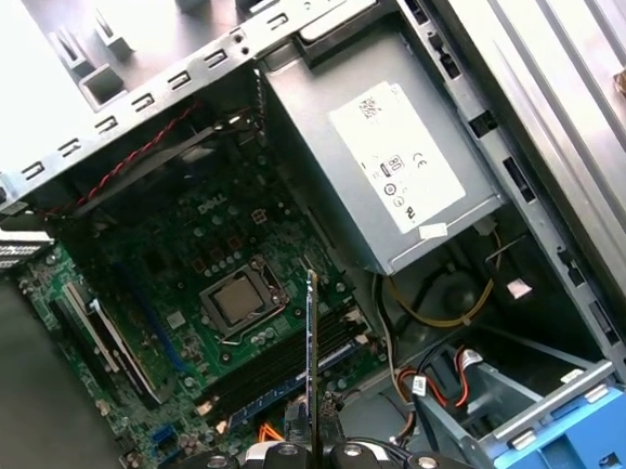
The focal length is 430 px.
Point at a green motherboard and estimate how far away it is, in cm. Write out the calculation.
Position in the image: (173, 308)
Endpoints: (79, 377), (320, 240)
Apparent span = √((320 − 79)² + (377 − 240)²) = 277 px
Physical span ≈ 24.4 cm
Distance = focal length × physical span ÷ apparent span = 430 × 24.4 ÷ 277 = 37.9 cm
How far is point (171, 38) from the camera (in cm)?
38.2
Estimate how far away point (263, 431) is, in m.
0.35
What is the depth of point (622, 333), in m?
0.23
